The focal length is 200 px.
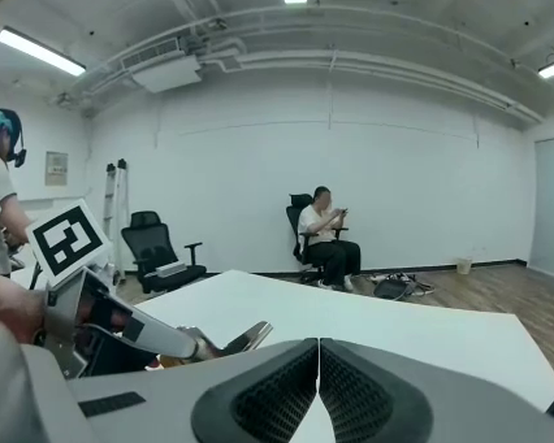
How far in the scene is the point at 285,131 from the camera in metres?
2.503

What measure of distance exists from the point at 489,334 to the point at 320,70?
3.178 meters

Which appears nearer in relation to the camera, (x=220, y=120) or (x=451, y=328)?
(x=451, y=328)

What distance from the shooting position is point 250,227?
2690 mm

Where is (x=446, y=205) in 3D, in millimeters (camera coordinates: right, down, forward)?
(2510, -294, 2257)

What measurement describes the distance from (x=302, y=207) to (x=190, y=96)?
2.297 metres

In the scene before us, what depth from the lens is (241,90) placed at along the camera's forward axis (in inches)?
99.27

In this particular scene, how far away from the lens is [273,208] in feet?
8.607

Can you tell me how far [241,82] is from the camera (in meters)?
2.510

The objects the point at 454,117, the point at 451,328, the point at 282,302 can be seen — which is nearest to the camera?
the point at 451,328

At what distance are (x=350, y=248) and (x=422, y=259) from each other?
146.9cm

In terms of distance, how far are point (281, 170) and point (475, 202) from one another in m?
3.099

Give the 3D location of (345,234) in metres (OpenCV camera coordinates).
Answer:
(0.920, 0.172, 2.538)

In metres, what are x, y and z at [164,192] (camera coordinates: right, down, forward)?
(-1.653, -0.429, 2.812)

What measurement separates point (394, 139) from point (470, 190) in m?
1.535

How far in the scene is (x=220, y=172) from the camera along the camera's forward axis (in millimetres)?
2664

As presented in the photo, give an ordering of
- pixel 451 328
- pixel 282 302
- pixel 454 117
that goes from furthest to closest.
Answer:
pixel 454 117
pixel 282 302
pixel 451 328

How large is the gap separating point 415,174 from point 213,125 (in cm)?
288.6

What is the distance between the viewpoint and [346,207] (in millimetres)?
2494

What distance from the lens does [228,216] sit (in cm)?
271.3

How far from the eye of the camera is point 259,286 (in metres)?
0.666

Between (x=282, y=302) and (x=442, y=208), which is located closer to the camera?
(x=282, y=302)
